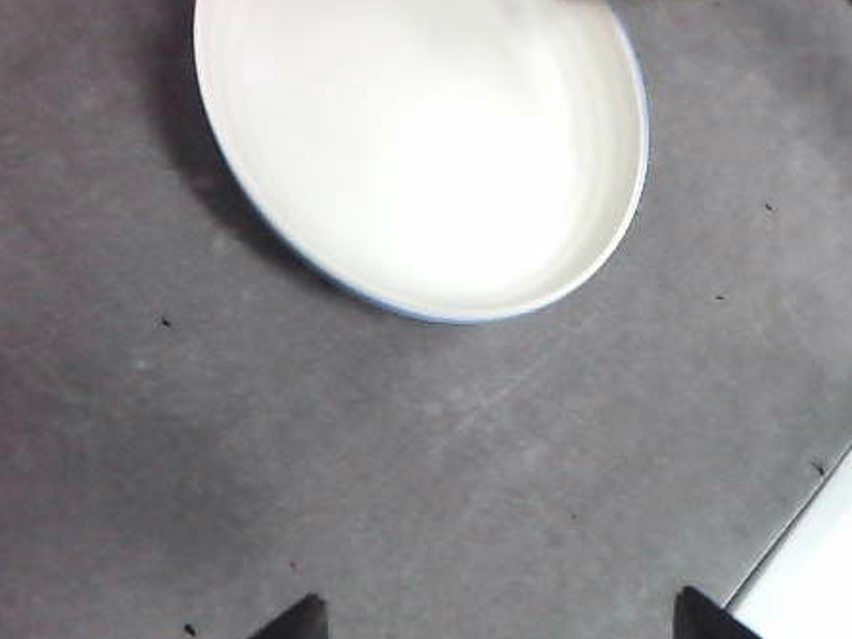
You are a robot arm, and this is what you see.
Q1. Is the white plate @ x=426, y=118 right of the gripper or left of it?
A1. left

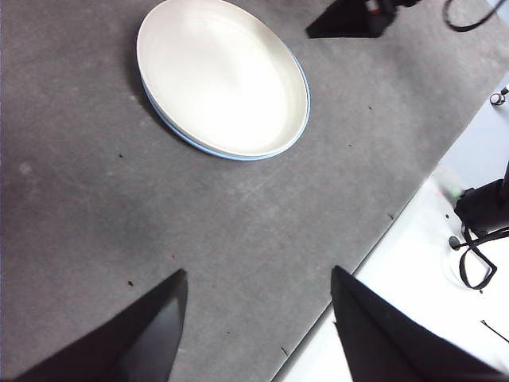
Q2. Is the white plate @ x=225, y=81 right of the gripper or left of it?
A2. left

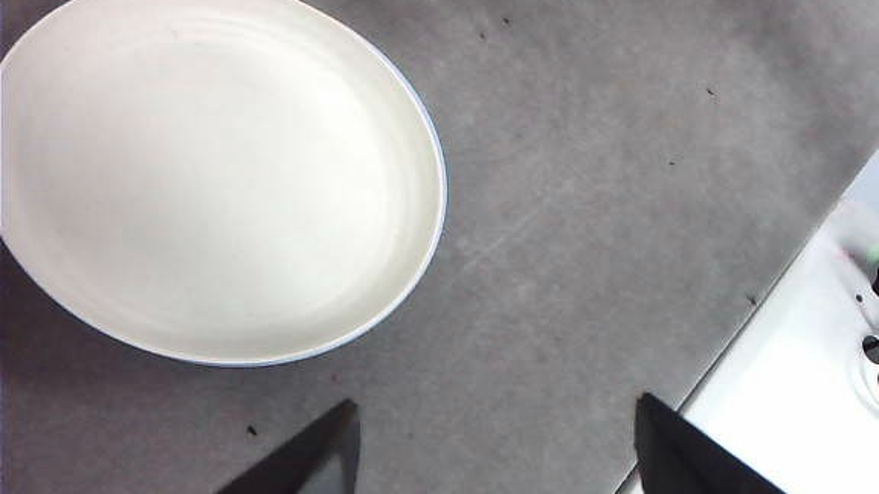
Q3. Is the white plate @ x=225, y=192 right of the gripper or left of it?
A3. left

